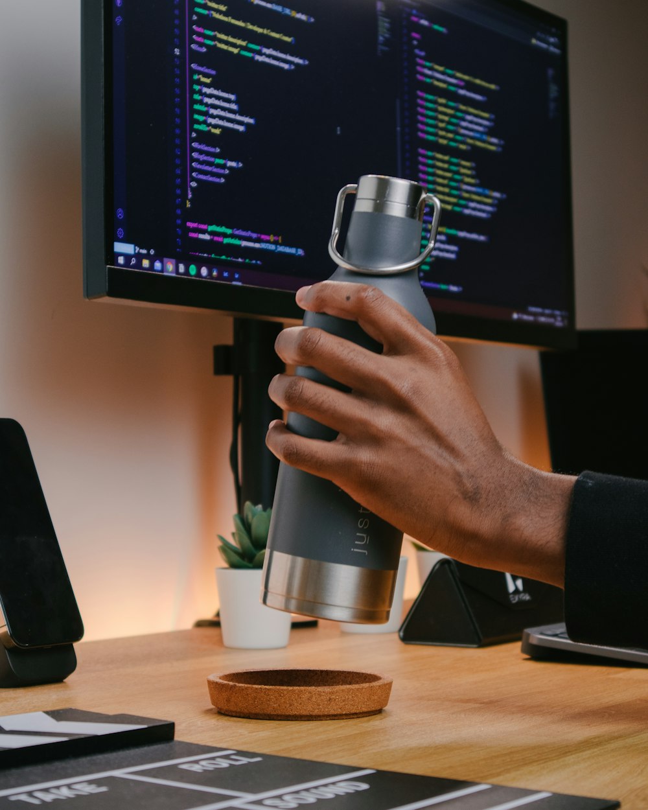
<question>Could you work out the distance between the cork coaster at (298, 693) and the gray water bottle at (306, 505) in centimeters? Reply in plain English.</question>
<answer>It comes to 12.1 cm.</answer>
<question>What length does the gray water bottle have in centimeters? Reply in plain English.</question>
<answer>around 24.8 cm</answer>
<question>Please, the length of the white planter at (249, 612) in centimeters? Reply in plain English.</question>
<answer>7.4 cm, roughly.</answer>
<question>How long is the cork coaster in actual size in centimeters? Reply in plain English.</question>
<answer>Estimated 10.6 cm.</answer>
<question>hey which is further back, the gray water bottle or the black triangular object at (478, 608)
Reply in plain English.</question>
<answer>The black triangular object, by depth.</answer>
